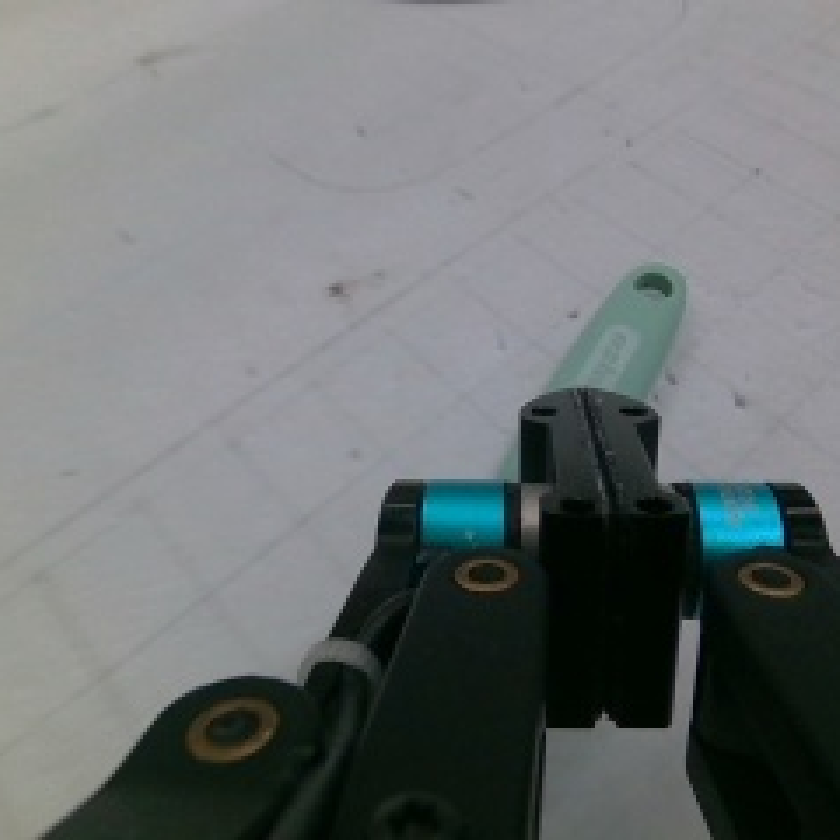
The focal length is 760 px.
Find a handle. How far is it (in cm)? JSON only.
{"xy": [617, 341], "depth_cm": 14.6}
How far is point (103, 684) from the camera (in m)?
0.121
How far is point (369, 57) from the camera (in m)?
0.225
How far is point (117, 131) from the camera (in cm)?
20.7
